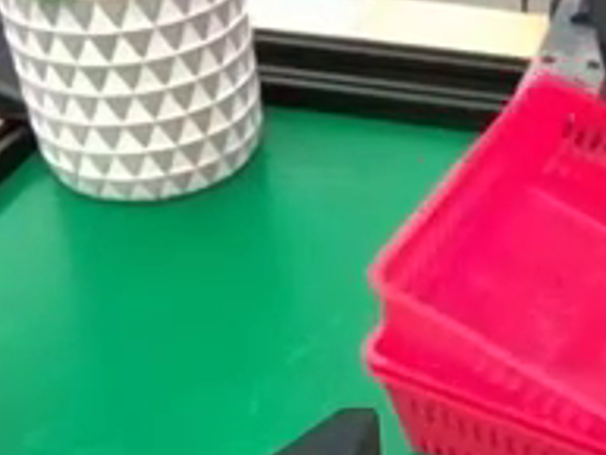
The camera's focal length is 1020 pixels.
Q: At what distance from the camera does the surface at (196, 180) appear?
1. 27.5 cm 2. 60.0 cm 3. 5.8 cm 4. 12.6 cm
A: 2
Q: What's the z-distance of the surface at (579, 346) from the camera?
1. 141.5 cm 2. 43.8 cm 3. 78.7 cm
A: 2
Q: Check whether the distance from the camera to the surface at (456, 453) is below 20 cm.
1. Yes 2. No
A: 2
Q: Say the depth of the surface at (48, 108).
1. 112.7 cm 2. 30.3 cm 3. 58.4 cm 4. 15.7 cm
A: 3
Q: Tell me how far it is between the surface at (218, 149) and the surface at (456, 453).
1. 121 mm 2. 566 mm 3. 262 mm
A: 3
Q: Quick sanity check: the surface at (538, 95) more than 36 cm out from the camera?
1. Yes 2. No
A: 1
